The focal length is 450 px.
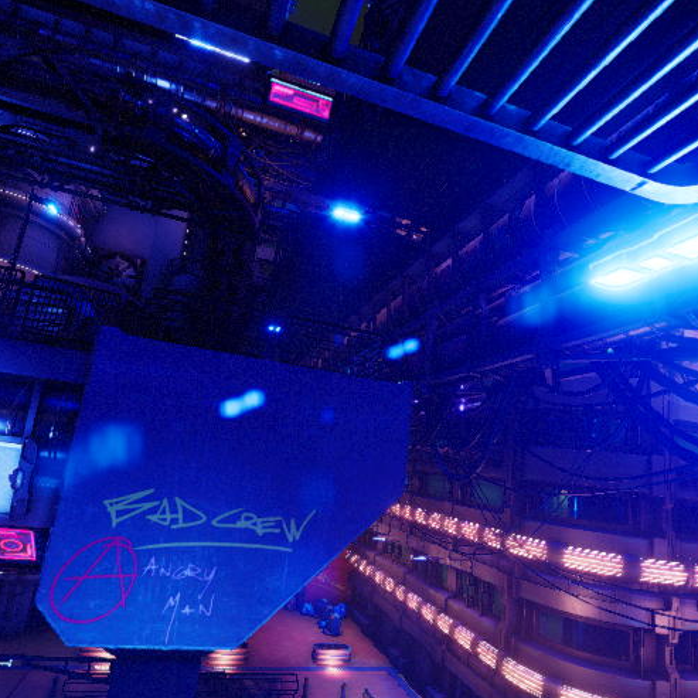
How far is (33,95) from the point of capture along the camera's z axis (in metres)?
15.1

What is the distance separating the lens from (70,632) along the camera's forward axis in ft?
26.6

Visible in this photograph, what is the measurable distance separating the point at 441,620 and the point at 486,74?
22807 mm

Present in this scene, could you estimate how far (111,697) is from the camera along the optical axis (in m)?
10.6

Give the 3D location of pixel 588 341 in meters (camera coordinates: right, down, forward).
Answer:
(4.62, -0.11, 8.95)

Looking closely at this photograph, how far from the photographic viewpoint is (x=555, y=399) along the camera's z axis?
1907 centimetres

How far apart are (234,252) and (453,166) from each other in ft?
51.1

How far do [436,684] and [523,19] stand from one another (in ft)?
90.5

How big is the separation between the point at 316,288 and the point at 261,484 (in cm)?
1241

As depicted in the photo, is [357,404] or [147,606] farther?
[357,404]

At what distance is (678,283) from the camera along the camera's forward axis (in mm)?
6805

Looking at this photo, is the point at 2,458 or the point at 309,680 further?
the point at 309,680

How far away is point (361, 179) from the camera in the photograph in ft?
42.0

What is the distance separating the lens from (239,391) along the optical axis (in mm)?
10064

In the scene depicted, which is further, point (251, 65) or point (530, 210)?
point (251, 65)

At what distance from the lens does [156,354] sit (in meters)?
9.67

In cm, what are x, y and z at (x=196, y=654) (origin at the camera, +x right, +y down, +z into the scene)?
(-400, 800, 1129)

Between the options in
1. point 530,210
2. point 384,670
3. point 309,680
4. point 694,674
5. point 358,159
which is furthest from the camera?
point 384,670

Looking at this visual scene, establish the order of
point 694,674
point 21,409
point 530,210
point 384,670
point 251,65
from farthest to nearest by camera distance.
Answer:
point 251,65, point 384,670, point 694,674, point 530,210, point 21,409

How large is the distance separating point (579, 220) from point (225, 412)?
855 cm

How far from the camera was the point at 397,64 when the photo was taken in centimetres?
136

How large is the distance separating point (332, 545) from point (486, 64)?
1033cm

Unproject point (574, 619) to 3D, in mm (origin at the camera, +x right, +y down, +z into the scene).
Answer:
(8484, 10250, 16878)
